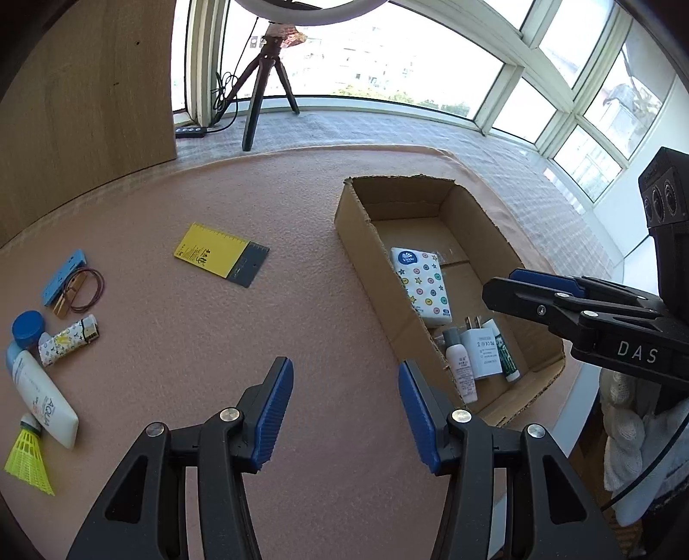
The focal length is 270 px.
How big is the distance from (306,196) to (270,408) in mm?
281

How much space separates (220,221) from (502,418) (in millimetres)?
328

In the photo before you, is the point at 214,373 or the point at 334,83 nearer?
the point at 214,373

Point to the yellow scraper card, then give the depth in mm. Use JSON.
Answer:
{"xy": [219, 253], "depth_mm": 239}

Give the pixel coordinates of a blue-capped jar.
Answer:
(28,330)

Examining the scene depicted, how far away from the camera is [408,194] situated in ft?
0.979

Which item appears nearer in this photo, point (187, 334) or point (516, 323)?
point (187, 334)

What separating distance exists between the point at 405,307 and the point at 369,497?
6.07 inches

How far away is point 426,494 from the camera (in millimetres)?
169

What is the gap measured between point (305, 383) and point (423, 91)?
796 millimetres

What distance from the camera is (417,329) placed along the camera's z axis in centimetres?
18.4

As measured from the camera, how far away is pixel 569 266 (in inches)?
17.28

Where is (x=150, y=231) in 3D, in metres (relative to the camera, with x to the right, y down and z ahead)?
(-0.221, -0.070, 0.233)

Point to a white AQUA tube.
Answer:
[43,400]

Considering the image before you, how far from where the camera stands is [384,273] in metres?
0.210

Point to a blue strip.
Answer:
[63,277]

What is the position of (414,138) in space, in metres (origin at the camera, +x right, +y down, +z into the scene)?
(0.156, -0.351, 0.515)

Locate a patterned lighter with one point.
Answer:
[68,340]

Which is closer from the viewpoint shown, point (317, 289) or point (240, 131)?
point (317, 289)

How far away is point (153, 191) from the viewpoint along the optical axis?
263mm

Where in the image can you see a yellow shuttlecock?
(28, 456)

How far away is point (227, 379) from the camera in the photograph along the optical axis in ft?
0.611

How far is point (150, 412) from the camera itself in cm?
15.2
